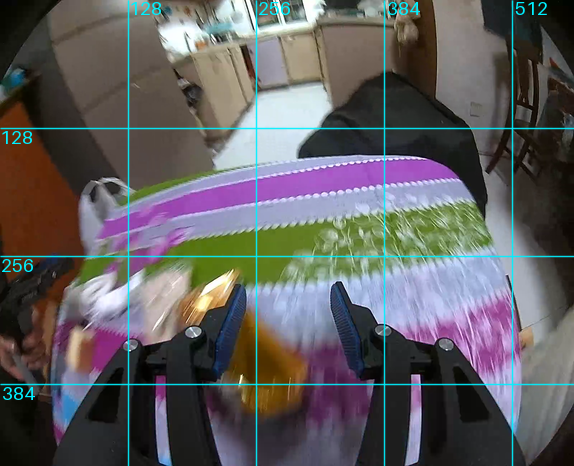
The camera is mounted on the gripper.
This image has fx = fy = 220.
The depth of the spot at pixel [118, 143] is 55.4 cm.
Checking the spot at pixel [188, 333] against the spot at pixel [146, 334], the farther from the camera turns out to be the spot at pixel [146, 334].
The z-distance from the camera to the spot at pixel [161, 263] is 22.0 cm.
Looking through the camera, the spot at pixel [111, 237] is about 28.2 cm away.
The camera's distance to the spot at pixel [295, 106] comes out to 180.7 cm.
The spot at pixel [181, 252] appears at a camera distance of 22.1 cm.
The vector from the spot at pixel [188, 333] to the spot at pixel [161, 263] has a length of 18.0 cm.
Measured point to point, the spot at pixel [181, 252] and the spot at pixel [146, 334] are 10.0 cm apart.
